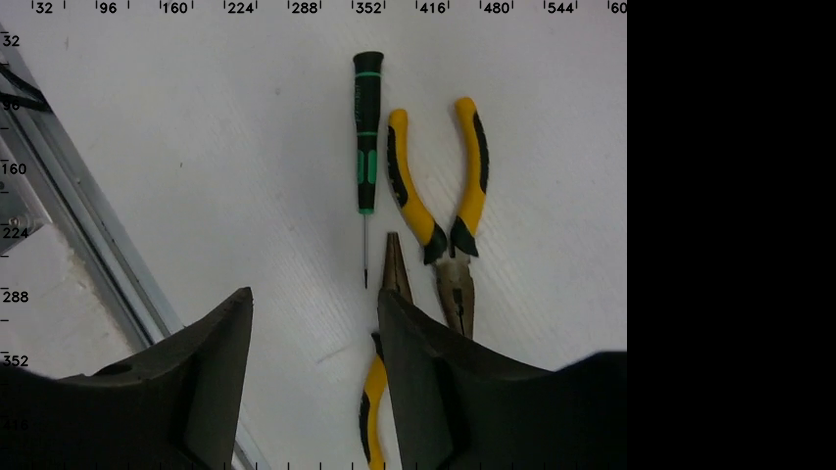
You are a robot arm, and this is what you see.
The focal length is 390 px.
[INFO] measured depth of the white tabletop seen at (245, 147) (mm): 258
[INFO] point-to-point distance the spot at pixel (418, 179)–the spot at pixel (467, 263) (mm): 61
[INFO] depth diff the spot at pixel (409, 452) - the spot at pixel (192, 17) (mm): -153
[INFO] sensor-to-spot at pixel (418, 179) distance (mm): 245
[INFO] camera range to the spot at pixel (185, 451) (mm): 76
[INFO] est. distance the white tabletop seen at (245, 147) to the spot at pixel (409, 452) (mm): 209
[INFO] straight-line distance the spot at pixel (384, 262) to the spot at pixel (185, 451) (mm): 191
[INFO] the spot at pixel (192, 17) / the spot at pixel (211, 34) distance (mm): 18
